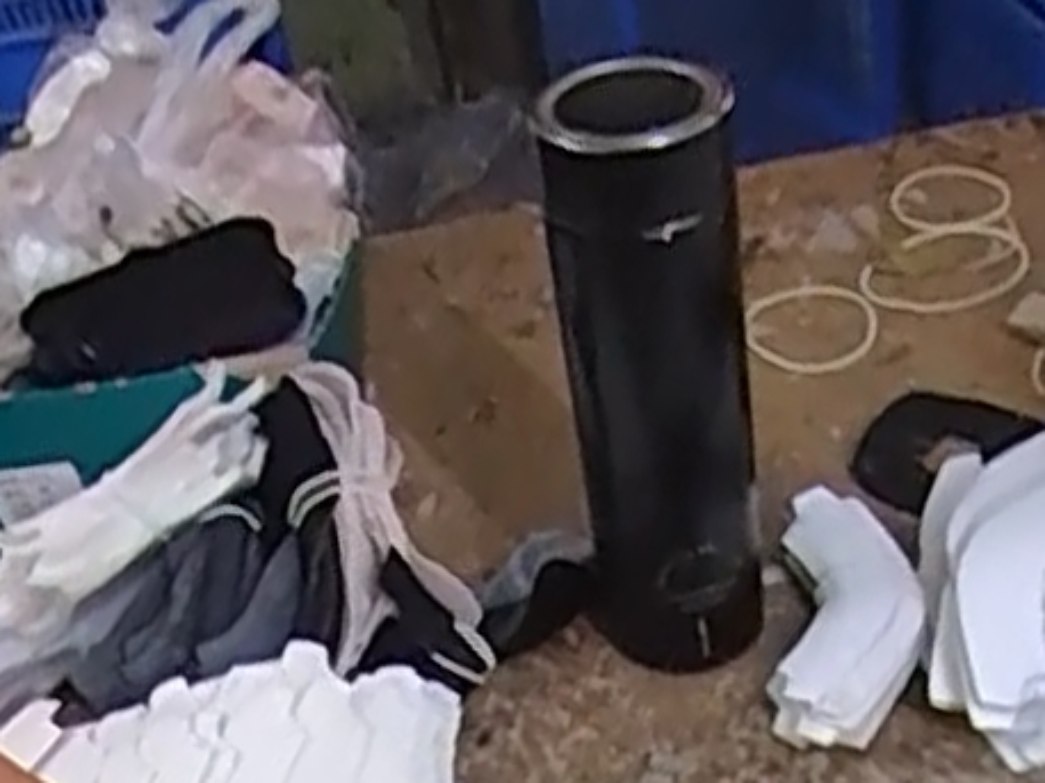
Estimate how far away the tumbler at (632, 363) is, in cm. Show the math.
Edge pixels: (631, 56), (666, 671)
True size ≈ 22.2 cm
Size in the image = √((666 - 631)² + (671 - 56)²) = 616 px
Focal length ≈ 1570 px
Distance = focal length · true size / size in the image = 1570 · 22.2 / 616 = 56.6 cm
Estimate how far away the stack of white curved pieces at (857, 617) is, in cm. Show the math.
Edge pixels: (857, 497), (833, 748)
True size ≈ 9.7 cm
Size in the image = √((857 - 833)² + (748 - 497)²) = 252 px
Distance = focal length · true size / size in the image = 1570 · 9.7 / 252 = 60.4 cm
